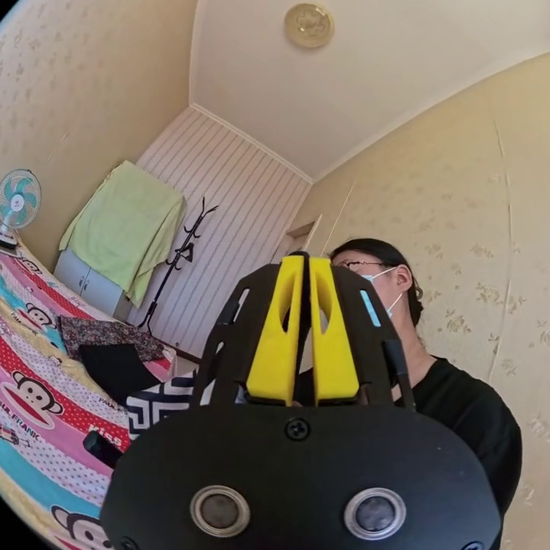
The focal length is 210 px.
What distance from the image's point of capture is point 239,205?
9.734 ft

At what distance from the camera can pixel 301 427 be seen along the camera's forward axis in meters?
0.051

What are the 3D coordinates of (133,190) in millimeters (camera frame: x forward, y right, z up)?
(2272, -1800, 1003)

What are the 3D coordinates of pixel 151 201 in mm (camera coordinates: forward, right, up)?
(2347, -1547, 860)

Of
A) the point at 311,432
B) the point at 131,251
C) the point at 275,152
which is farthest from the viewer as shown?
the point at 275,152

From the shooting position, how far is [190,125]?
108.36 inches

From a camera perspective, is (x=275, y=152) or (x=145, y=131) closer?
(x=145, y=131)

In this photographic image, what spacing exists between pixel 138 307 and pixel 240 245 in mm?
1580

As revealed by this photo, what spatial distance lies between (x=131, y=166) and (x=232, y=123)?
1.645 metres

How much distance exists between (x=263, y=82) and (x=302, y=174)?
1593mm

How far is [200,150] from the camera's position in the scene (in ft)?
9.190

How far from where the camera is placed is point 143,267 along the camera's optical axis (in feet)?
7.731

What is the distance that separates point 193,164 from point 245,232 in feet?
4.155

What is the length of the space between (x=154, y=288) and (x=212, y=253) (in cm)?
89.9

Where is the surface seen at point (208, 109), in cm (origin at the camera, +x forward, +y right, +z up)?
(273.5, -115.7, 256.6)

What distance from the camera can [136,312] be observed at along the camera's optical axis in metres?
2.503

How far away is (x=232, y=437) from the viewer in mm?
48

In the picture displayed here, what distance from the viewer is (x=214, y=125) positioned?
2.861 meters

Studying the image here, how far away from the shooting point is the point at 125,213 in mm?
2211

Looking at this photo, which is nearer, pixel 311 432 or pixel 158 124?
pixel 311 432

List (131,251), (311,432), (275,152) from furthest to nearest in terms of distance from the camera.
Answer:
(275,152) → (131,251) → (311,432)

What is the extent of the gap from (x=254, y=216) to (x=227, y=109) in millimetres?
1715

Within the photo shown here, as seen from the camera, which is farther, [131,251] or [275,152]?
[275,152]
